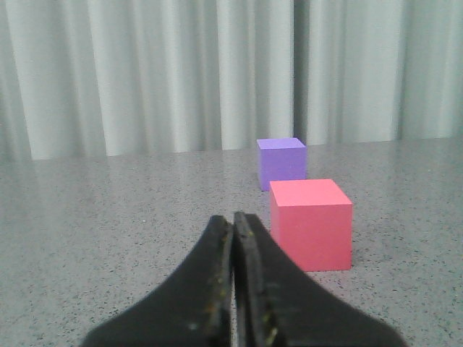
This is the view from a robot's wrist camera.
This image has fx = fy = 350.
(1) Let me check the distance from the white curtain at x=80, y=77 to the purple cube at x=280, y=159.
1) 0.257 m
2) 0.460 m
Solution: 2) 0.460 m
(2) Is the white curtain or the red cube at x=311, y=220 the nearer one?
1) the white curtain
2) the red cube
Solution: 2) the red cube
